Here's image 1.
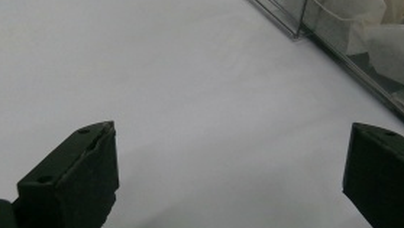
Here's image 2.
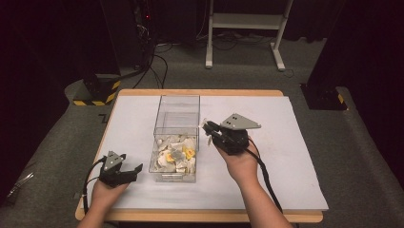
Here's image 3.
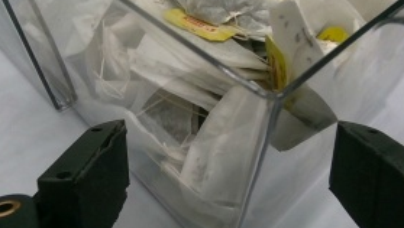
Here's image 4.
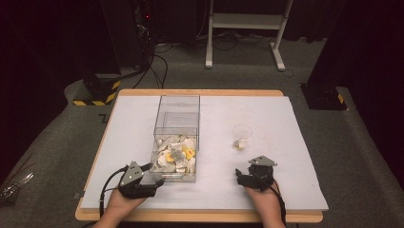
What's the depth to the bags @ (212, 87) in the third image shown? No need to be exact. Approximately 11 cm.
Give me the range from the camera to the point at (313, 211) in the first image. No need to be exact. Approximately 12 cm.
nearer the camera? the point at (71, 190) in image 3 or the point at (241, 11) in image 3 The point at (71, 190) in image 3.
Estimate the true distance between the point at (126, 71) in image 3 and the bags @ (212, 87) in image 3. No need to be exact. Approximately 3 cm.
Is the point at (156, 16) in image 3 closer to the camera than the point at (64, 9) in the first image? Yes.
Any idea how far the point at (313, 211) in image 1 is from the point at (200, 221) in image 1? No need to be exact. Approximately 4 cm.
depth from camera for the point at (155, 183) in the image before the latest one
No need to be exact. Approximately 14 cm.
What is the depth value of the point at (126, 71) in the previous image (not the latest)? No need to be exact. Approximately 12 cm.
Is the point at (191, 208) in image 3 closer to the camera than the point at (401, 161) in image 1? No.
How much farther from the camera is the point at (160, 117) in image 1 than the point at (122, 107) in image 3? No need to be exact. 3 cm.
